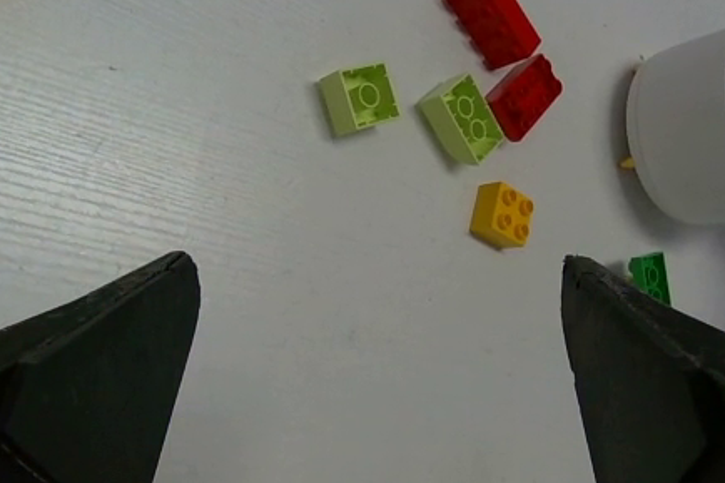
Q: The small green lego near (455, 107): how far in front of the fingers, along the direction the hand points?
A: 203 millimetres
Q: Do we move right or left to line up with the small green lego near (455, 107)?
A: Right
